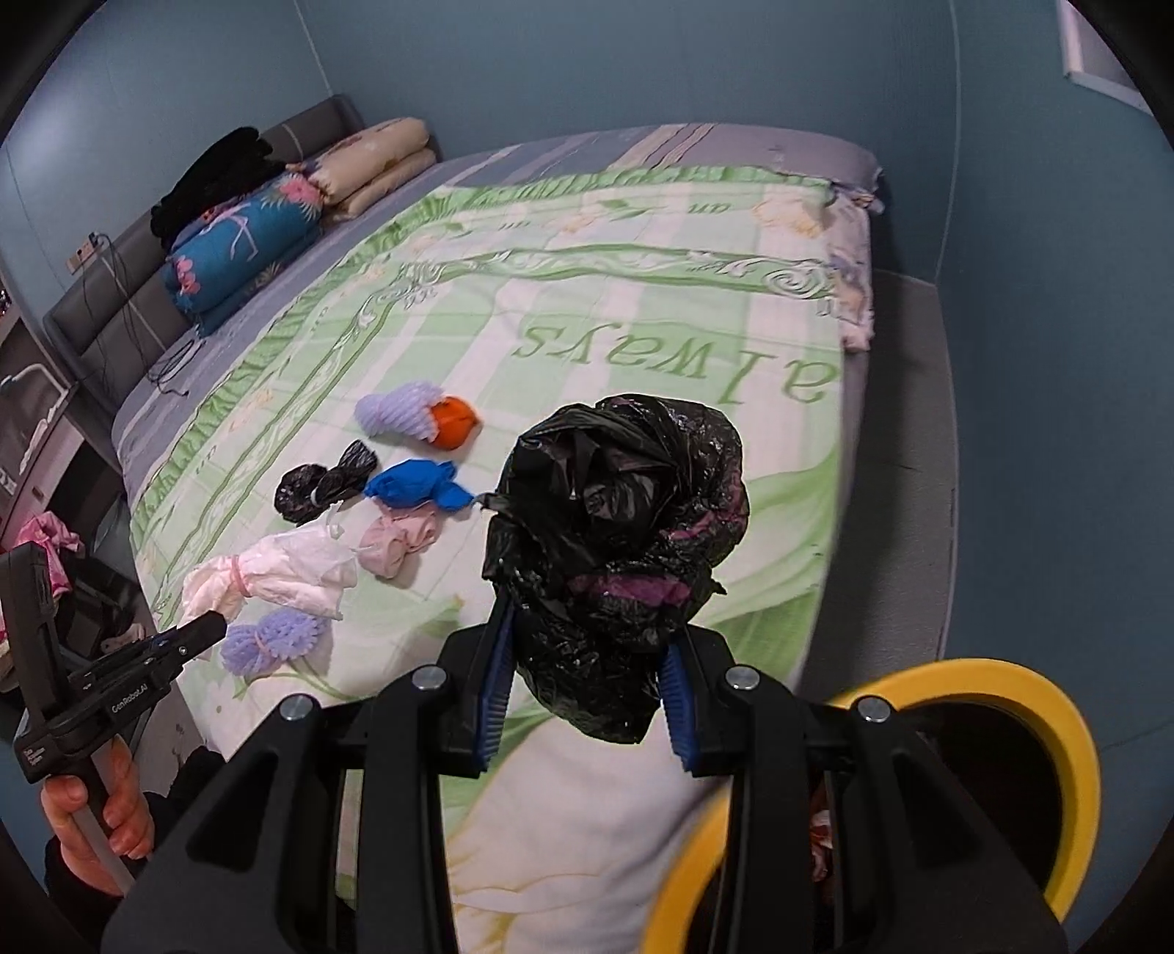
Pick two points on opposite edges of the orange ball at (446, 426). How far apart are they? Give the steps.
True size ≈ 5.2 cm
Endpoints: (432, 444), (466, 402)
Size in the image = √((466 - 432)² + (444 - 402)²) = 54 px
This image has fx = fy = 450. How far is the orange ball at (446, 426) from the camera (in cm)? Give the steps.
Depth = focal length × true size / size in the image = 450 × 5.2 / 54 = 43.3 cm
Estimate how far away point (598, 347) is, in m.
0.453
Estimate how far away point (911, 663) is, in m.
0.575
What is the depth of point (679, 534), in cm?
9.5
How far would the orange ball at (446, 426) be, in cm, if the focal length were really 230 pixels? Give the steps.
Depth = focal length × true size / size in the image = 230 × 5.2 / 54 = 22.1 cm
